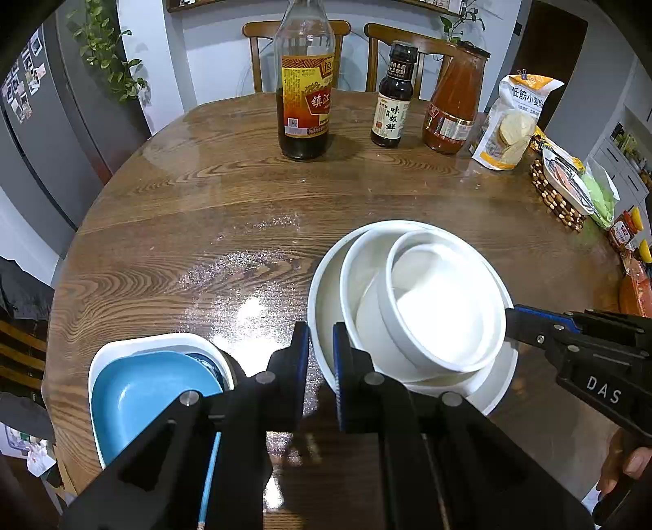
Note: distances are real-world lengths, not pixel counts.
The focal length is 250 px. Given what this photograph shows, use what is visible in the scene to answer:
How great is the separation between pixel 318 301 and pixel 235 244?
13.1cm

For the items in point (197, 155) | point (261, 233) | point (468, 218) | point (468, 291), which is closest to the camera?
point (468, 291)

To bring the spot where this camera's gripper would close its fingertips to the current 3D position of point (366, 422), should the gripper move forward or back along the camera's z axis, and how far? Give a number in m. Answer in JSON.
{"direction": "back", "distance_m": 0.066}

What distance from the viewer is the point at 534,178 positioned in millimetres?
331

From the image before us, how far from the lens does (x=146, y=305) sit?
0.19 meters

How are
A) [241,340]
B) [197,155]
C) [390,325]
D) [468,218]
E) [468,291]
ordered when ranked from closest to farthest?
[390,325]
[468,291]
[241,340]
[468,218]
[197,155]

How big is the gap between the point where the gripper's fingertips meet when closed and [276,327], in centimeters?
7.4

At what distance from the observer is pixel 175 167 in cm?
28.7

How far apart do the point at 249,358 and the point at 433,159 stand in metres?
0.35

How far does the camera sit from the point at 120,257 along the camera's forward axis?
0.21 meters

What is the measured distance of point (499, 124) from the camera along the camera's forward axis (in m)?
0.26

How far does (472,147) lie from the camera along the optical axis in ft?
1.12

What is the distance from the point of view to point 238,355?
0.18 metres

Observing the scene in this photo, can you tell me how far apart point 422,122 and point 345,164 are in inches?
8.82

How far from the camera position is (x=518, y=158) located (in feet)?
0.99

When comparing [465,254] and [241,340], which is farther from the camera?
[241,340]

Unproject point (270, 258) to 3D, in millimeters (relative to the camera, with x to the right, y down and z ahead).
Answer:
(-51, -7, 222)

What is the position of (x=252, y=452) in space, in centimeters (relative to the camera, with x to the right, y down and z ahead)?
(-1.8, 4.5, 4.7)

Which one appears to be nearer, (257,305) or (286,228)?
(257,305)

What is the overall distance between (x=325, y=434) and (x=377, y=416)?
0.382ft

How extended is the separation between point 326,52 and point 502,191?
314mm

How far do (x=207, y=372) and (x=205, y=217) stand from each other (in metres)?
0.17

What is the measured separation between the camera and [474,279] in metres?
0.14

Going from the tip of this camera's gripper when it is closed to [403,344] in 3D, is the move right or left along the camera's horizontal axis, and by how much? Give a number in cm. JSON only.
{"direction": "right", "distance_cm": 3.4}

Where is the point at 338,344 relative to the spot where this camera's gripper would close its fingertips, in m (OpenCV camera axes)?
(0.005, -0.003, -0.031)

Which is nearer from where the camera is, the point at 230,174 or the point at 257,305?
the point at 257,305

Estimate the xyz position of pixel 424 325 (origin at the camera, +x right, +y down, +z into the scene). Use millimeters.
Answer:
(58, 35, 138)
